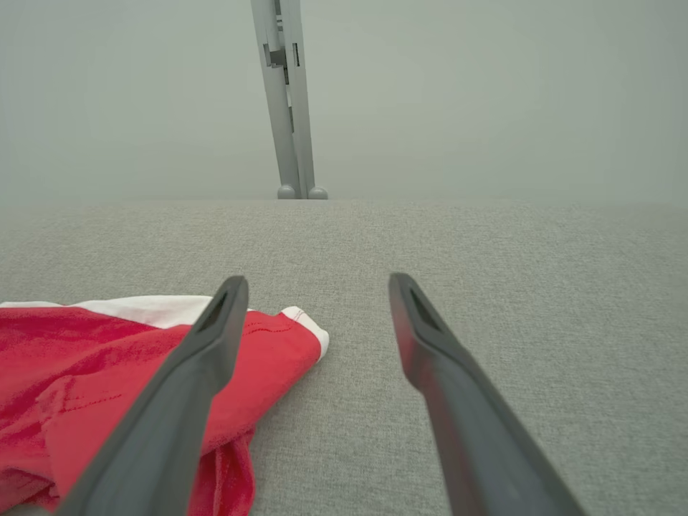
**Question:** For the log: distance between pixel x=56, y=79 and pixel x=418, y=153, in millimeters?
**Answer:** It's about 734 millimeters.

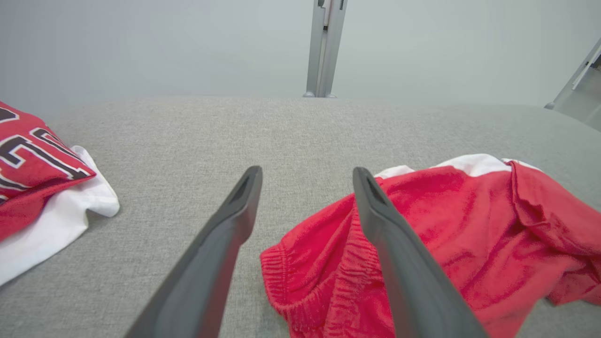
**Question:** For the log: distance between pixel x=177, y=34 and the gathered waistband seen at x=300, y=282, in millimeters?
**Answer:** It's about 650 millimeters.

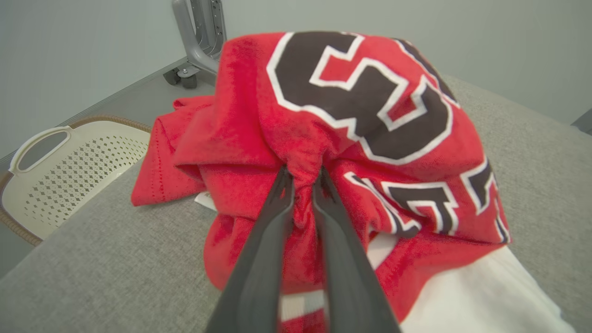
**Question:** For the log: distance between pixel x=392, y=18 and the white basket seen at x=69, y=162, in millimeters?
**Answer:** It's about 747 millimeters.

